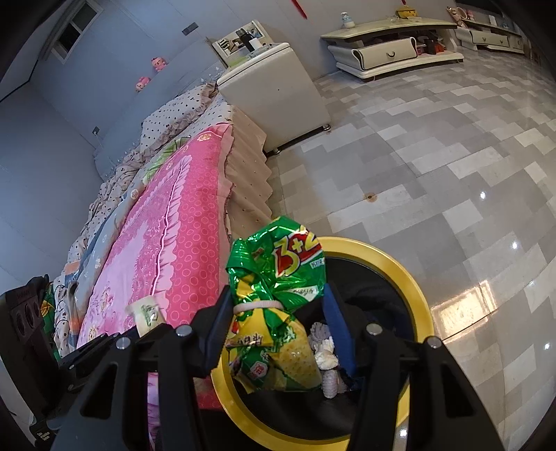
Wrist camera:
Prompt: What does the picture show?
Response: A gripper holds a crumpled green and yellow wrapper over a round bin with a yellow rim, beside a bed with a pink cover in a room with a grey patterned floor.

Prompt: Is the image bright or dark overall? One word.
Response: Bright

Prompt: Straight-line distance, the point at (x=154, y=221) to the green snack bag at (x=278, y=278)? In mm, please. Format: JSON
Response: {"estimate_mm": 470}

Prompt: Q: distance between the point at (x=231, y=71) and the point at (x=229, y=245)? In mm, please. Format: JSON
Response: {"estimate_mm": 1014}

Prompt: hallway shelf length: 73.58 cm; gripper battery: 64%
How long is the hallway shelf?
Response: 73.58 cm

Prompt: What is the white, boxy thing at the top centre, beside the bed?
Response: It looks like a white cabinet or bedside table with things on top.

